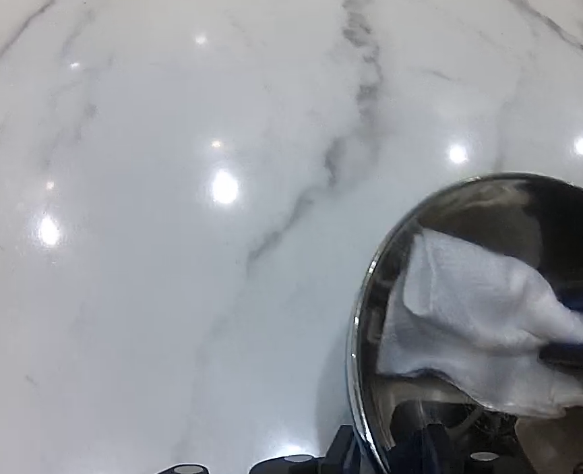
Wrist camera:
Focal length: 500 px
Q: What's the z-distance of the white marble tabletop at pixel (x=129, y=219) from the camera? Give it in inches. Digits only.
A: 8.6
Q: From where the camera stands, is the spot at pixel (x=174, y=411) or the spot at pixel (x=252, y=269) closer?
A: spot at pixel (x=174, y=411)
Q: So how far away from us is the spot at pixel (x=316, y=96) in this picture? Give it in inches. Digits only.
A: 10.1
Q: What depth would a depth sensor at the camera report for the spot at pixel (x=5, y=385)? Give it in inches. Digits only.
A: 7.1
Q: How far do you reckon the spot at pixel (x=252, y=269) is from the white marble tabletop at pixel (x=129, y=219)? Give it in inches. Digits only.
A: 2.4
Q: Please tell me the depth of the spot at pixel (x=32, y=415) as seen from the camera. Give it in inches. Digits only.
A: 6.9
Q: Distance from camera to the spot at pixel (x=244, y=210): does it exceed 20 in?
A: No
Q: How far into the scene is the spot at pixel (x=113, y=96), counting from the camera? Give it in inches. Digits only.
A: 9.9
